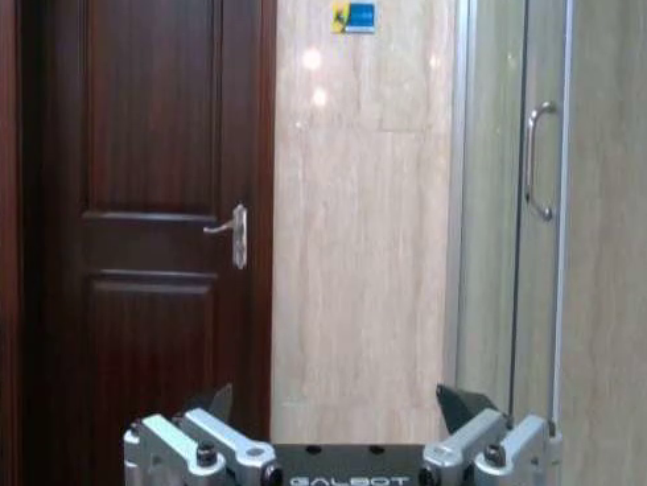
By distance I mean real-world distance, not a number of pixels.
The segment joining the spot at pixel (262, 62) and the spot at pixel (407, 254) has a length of 59 centimetres.
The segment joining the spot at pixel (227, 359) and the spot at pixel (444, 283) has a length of 70 centimetres.
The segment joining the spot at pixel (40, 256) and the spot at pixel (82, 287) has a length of 14 centimetres.
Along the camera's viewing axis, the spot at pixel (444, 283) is 127 centimetres out.
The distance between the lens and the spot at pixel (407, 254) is 127 centimetres.
